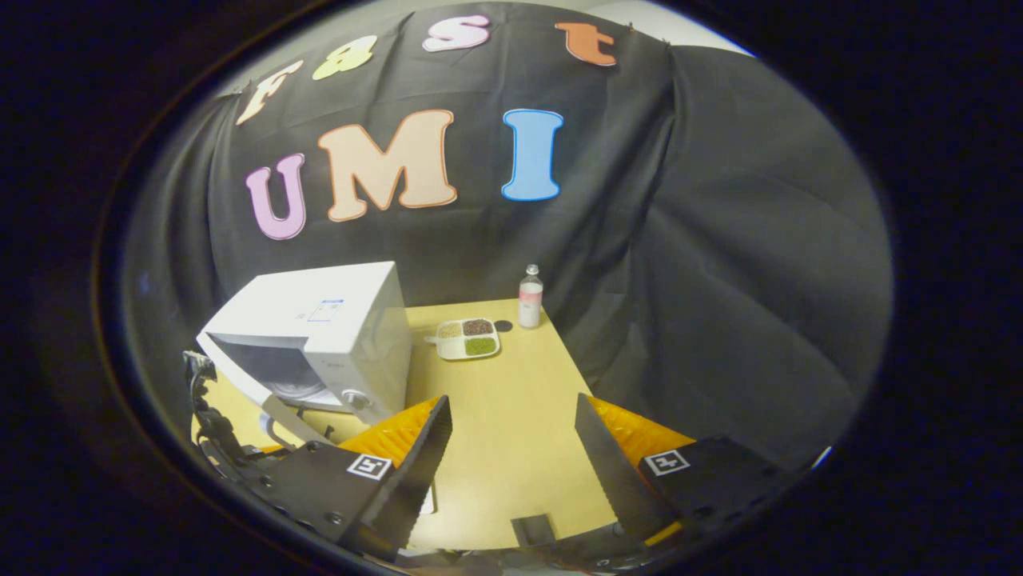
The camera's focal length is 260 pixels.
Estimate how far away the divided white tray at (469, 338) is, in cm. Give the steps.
Physical span ≈ 16.7 cm
Edge pixels: (434, 342), (498, 336)
Span in the image = √((498 - 434)² + (342 - 336)²) = 64 px
Depth = focal length × physical span / span in the image = 260 × 16.7 / 64 = 67.8 cm
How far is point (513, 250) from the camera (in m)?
0.718
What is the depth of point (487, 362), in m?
0.574
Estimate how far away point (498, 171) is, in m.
0.573
